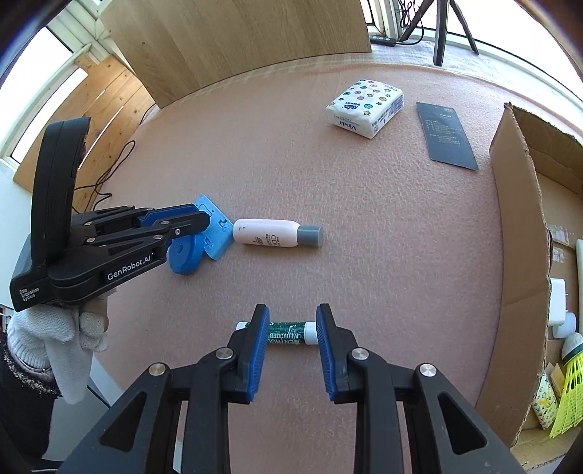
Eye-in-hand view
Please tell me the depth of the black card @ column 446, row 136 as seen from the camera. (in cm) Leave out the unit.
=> 16.4
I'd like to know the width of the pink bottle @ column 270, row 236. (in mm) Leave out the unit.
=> 21
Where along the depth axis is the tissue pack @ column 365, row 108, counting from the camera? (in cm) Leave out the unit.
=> 17.1
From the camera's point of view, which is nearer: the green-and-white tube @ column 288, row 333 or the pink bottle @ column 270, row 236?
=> green-and-white tube
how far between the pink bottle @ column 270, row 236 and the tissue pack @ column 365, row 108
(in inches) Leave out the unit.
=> 5.9
